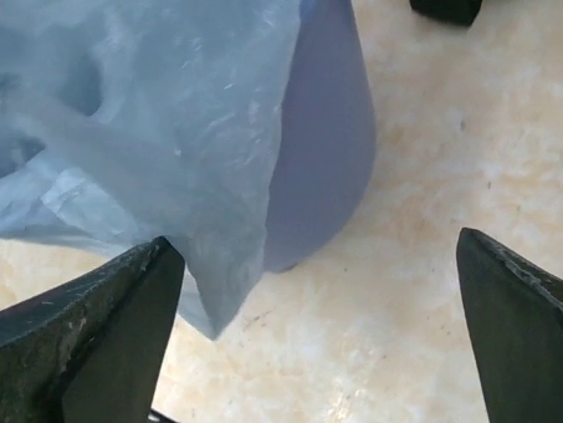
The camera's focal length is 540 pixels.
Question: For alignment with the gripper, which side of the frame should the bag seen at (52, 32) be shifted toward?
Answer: right

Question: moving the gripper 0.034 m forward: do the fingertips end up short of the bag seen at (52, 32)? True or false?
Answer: true

